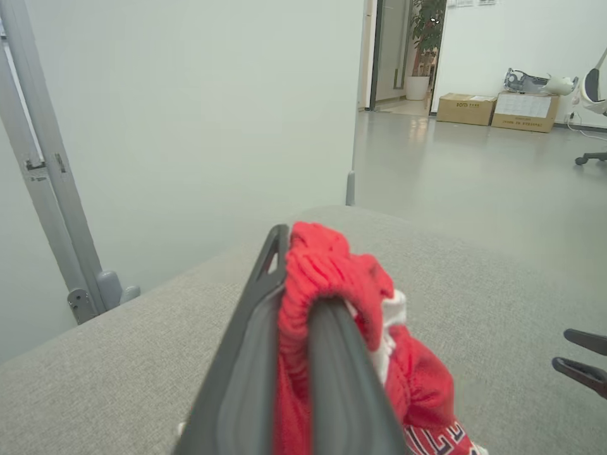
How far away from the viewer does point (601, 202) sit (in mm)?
1513

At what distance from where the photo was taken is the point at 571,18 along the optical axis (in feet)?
7.798

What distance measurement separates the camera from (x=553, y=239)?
4.076ft

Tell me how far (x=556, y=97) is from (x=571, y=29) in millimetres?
518

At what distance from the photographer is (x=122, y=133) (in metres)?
0.494

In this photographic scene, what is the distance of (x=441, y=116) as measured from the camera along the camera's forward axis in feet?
10.111

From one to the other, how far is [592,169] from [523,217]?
984mm

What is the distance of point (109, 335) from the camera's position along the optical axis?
0.919 ft

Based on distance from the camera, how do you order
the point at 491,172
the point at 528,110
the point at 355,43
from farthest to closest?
the point at 528,110
the point at 491,172
the point at 355,43

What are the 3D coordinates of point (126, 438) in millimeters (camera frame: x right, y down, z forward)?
(-125, 149, 208)

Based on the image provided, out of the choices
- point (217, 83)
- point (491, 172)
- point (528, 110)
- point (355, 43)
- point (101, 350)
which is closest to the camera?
point (101, 350)

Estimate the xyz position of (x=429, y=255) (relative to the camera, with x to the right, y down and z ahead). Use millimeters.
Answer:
(180, 40, 457)

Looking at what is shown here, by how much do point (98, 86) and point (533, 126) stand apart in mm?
3334

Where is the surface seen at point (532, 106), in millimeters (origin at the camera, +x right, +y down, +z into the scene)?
(1964, -1043, 2704)

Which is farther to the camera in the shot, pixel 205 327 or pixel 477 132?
pixel 477 132

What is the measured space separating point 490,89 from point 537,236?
87.28 inches

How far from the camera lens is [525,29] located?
2567 millimetres

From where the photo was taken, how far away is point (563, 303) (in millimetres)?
385

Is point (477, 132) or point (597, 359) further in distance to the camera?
point (477, 132)

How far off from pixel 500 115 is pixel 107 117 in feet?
10.678

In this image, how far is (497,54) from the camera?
2.747m

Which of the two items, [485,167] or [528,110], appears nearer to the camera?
[485,167]

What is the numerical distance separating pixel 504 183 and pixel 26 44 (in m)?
2.021
